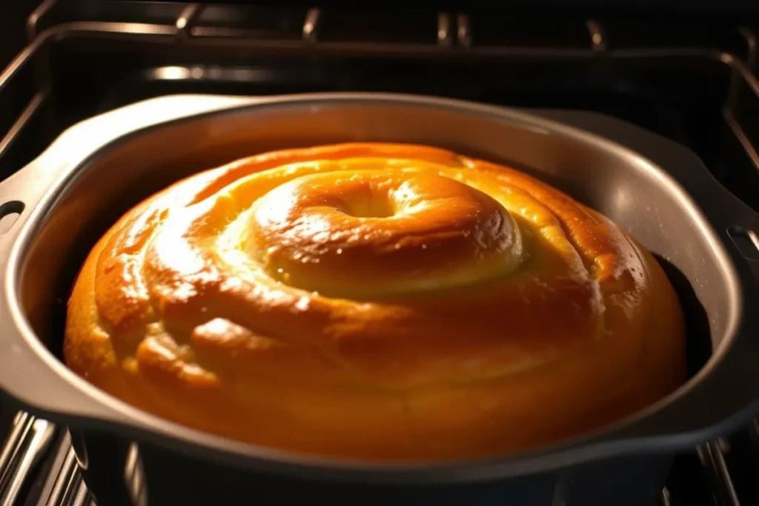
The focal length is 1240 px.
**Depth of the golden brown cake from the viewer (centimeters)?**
44.7 centimetres

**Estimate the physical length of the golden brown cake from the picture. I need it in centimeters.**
22.5 centimetres

